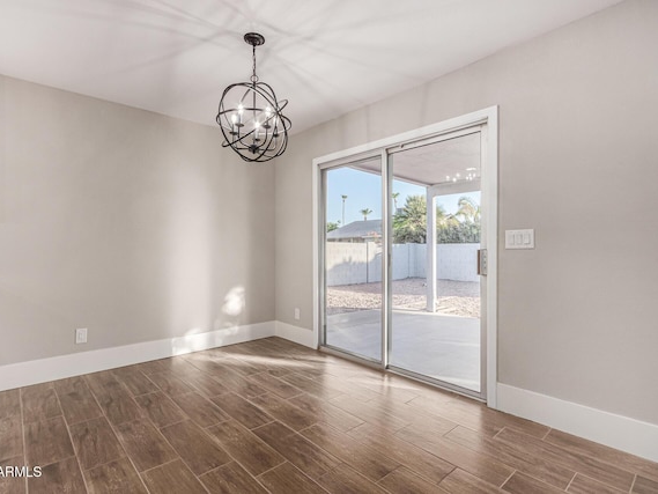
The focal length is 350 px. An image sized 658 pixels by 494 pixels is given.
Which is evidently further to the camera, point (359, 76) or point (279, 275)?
point (279, 275)

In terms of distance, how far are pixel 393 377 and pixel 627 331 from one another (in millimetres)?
1765

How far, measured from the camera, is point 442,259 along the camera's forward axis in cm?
299

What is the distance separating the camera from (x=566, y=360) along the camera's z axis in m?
2.24

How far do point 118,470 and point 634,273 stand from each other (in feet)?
9.93

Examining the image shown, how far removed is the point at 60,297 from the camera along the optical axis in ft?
10.3

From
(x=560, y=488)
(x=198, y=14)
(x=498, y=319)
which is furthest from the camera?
(x=498, y=319)

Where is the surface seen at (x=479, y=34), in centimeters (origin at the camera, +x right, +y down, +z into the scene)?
(100, -142, 234)

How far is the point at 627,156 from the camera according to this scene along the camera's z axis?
2015mm

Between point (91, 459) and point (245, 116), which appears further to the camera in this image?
point (245, 116)

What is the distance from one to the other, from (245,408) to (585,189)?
2.70 meters

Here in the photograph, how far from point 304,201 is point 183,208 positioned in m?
1.38

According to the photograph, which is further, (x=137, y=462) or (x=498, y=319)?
(x=498, y=319)

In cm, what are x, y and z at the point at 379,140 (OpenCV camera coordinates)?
(49, -103, 340)

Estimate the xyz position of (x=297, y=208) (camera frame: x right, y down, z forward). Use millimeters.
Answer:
(-389, -475, 4360)

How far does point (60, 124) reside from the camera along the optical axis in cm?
315

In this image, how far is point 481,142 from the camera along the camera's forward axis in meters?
2.69

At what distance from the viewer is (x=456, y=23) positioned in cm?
223

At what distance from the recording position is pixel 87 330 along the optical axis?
10.7 ft

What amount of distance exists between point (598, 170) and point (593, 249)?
0.48m

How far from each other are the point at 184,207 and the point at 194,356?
64.0 inches

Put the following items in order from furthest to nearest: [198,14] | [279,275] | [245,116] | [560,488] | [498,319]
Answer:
1. [279,275]
2. [245,116]
3. [498,319]
4. [198,14]
5. [560,488]

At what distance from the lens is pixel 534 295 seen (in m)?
2.37
